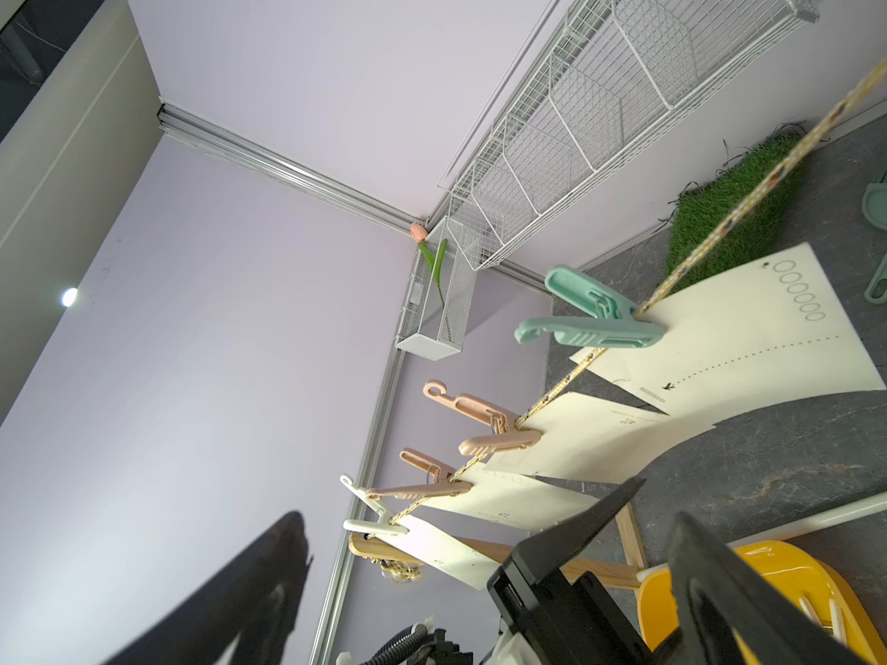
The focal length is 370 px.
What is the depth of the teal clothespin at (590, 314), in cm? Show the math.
Physical size ≈ 2.9 cm
Edge pixels: (589, 346), (592, 278)
Apparent size = √((592 - 589)² + (346 - 278)²) = 68 px
Distance from the camera = focal length × physical size / apparent size = 370 × 2.9 / 68 = 15.8 cm
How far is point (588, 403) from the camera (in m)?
0.215
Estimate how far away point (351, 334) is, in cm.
82.6
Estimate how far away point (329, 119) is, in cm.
68.5
